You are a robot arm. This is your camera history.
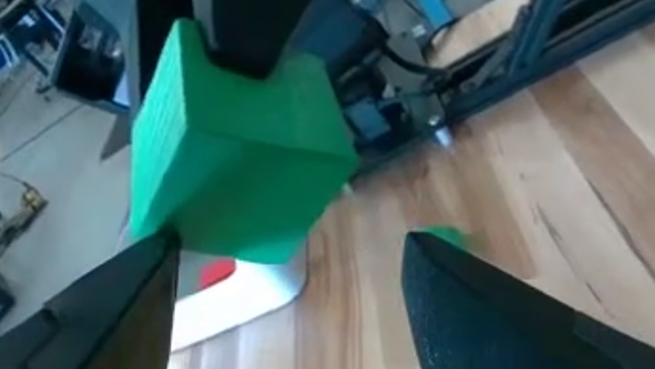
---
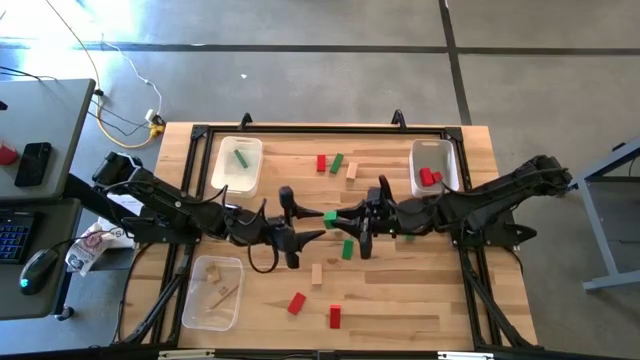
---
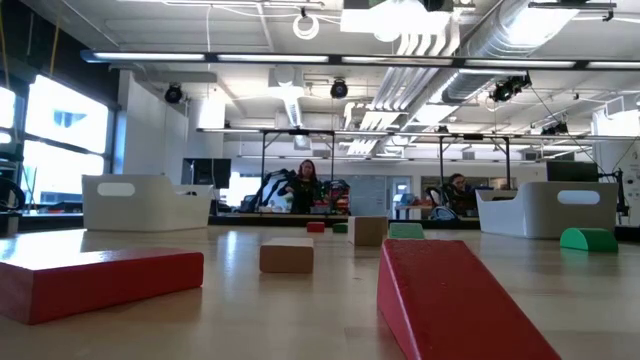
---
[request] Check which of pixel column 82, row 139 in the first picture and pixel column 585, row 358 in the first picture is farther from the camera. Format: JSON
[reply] {"estimate": "pixel column 82, row 139 in the first picture"}
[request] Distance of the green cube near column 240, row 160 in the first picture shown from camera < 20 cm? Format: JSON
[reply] {"estimate": true}
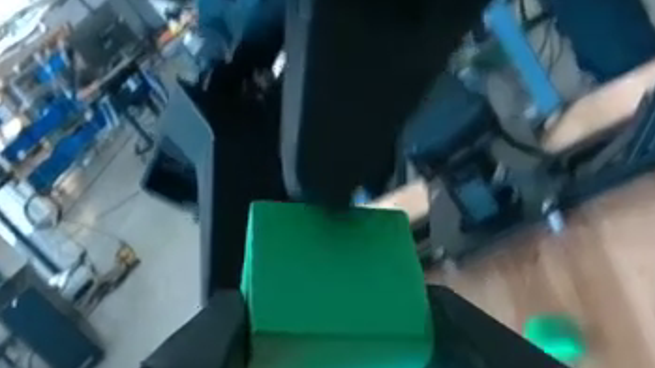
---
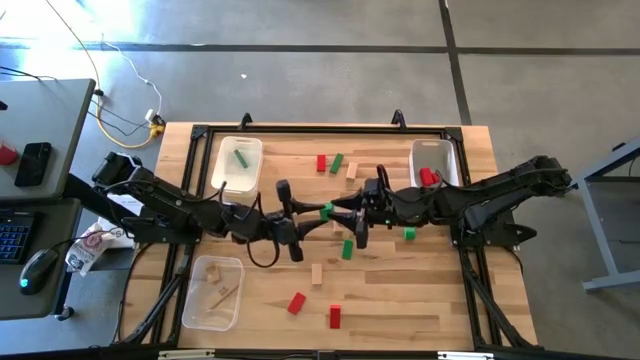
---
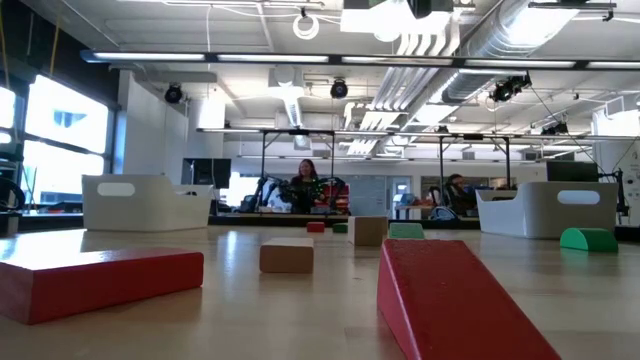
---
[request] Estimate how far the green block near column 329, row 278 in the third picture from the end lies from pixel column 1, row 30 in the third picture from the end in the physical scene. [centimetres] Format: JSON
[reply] {"estimate_cm": 539.0}
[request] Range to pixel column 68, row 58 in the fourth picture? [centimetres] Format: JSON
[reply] {"estimate_cm": 493.6}
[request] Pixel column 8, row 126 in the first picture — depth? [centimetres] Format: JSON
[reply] {"estimate_cm": 460.5}
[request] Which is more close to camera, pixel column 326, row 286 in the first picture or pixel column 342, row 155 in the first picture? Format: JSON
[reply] {"estimate": "pixel column 342, row 155 in the first picture"}
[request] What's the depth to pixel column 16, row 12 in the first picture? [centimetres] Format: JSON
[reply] {"estimate_cm": 467.3}
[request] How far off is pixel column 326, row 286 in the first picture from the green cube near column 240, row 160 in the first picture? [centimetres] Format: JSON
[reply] {"estimate_cm": 45.7}
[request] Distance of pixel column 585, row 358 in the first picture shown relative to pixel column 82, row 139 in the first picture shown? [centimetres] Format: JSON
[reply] {"estimate_cm": 471.1}
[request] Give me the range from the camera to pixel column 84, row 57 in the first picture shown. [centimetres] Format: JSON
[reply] {"estimate_cm": 19.9}
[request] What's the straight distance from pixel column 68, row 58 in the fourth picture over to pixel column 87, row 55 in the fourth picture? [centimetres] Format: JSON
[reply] {"estimate_cm": 16.4}
